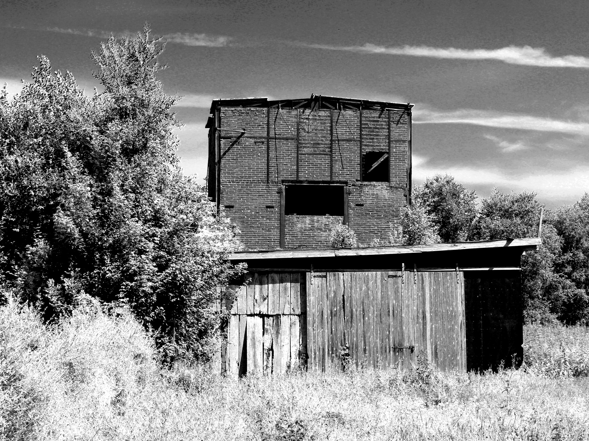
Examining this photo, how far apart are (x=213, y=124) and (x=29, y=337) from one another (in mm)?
19796

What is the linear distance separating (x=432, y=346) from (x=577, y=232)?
31.8 m

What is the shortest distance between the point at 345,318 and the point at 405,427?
6016 mm

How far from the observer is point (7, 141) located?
623 inches

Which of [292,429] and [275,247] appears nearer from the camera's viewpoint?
[292,429]

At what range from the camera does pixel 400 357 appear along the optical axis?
1471cm

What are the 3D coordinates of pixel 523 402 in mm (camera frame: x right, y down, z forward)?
(4117, 3273, 10655)

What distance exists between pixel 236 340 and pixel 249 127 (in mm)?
13023

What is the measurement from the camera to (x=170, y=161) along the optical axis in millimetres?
15252

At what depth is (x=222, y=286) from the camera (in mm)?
14280

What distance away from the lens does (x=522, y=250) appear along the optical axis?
49.5 feet

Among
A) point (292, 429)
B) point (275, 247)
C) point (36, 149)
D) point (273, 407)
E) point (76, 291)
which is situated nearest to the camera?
point (292, 429)

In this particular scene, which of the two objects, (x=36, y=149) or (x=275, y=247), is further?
(x=275, y=247)

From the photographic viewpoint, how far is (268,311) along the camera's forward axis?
574 inches

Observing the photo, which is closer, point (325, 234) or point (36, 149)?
point (36, 149)

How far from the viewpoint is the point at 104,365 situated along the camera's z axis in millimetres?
9477

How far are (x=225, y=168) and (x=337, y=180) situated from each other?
4872 mm

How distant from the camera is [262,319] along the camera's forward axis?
14.6 m

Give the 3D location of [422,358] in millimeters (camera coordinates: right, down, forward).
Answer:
(3150, 3391, 14593)

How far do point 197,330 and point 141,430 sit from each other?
220 inches

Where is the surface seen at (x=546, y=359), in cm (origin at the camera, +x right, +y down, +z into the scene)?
(641, 353, 1507)

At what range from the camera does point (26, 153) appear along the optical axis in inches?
582

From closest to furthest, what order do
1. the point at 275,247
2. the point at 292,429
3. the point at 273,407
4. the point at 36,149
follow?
the point at 292,429 → the point at 273,407 → the point at 36,149 → the point at 275,247
